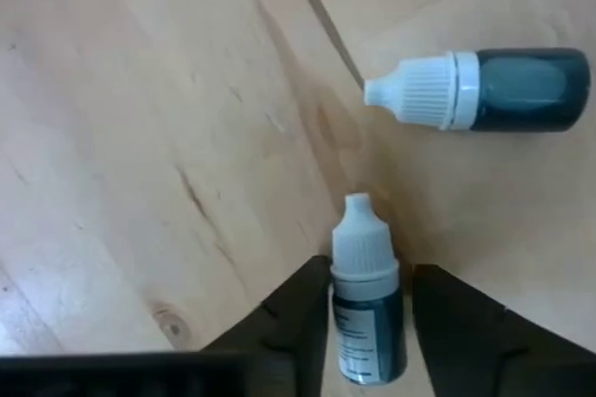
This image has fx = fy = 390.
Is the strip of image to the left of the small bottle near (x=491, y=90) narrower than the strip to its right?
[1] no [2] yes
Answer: 1
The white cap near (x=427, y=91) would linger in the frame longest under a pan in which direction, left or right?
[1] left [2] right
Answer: 2
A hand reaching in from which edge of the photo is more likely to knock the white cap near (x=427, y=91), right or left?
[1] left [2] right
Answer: 2
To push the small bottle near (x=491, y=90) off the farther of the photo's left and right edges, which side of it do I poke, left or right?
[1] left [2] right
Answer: 2
